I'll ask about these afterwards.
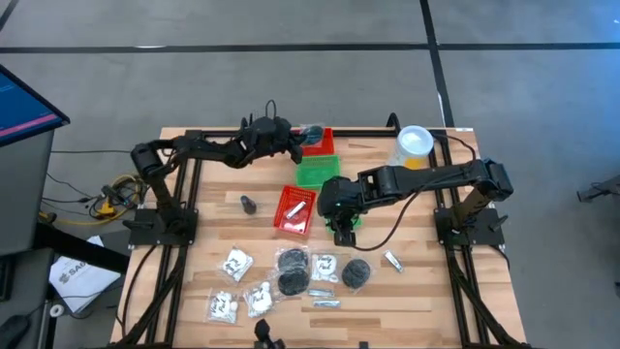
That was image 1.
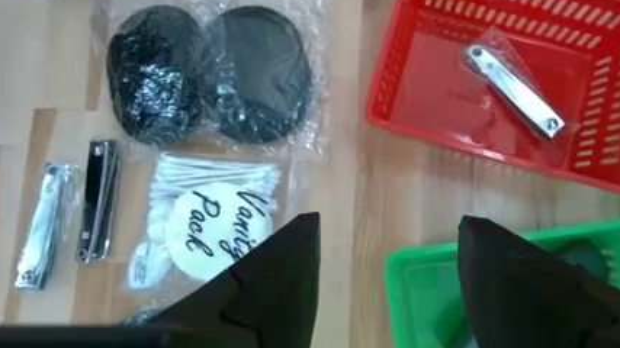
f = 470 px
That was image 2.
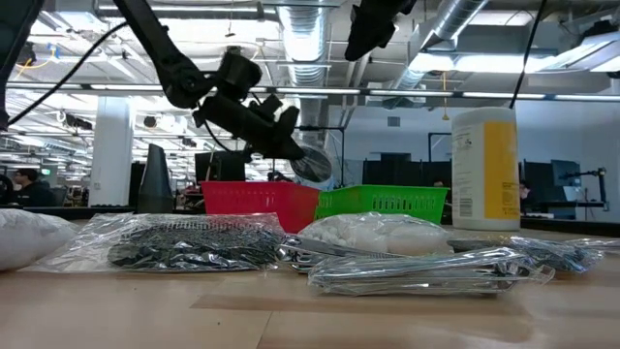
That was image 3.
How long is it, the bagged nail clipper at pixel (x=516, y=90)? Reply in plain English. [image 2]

End to end, the bagged nail clipper at pixel (x=516, y=90) spans about 0.084 meters.

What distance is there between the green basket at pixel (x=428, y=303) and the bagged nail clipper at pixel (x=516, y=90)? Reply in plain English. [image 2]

The green basket at pixel (x=428, y=303) and the bagged nail clipper at pixel (x=516, y=90) are 0.148 meters apart.

